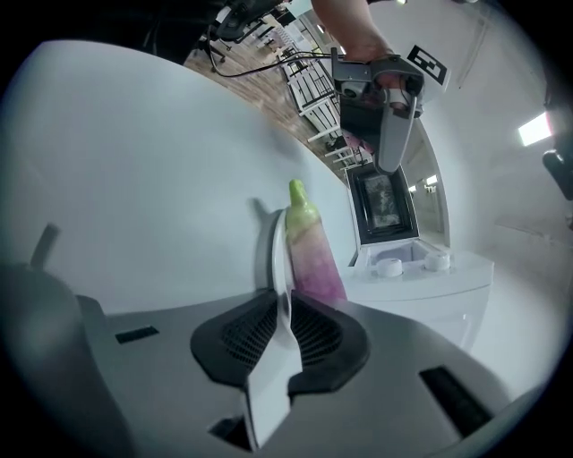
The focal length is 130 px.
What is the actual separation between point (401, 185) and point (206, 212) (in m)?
0.657

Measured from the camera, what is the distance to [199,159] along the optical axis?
0.274 ft

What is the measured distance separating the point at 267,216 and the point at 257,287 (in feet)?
0.222

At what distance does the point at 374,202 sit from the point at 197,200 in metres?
0.630

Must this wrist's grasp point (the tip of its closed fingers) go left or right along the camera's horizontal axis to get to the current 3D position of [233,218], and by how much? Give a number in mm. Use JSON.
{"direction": "left", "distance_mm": 33}

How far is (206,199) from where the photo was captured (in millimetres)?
86

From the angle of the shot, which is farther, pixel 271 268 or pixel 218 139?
pixel 271 268

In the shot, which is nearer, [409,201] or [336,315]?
[336,315]

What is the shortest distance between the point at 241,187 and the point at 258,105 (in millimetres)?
2096

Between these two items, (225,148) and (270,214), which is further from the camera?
(270,214)

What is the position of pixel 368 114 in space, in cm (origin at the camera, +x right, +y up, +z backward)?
(12.2, 16.1, -14.5)

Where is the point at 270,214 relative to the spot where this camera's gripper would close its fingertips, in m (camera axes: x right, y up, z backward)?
(-0.007, 0.064, -0.031)

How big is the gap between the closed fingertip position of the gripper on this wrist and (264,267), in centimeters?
2.5

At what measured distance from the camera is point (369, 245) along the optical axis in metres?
0.506

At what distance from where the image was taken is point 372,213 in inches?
20.44

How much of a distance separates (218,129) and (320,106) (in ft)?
12.462

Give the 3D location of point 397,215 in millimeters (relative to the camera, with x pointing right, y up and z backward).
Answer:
(455, 38, -455)

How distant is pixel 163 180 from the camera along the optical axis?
6.3 cm

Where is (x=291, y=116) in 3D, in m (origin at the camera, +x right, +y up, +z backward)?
(0.132, 2.104, -2.223)

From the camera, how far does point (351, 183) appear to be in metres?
0.569

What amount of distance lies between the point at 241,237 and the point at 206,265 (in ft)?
0.114

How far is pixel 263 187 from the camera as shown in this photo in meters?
0.136

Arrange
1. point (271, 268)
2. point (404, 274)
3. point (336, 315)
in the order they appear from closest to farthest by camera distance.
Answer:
point (336, 315) < point (271, 268) < point (404, 274)

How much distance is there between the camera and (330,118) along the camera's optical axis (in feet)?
10.079

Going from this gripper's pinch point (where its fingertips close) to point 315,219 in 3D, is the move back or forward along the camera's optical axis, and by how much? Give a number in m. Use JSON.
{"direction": "forward", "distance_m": 0.020}

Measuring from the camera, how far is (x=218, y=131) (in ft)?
0.323

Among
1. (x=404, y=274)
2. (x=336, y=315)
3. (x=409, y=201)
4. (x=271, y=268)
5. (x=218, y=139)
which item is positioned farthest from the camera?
(x=409, y=201)
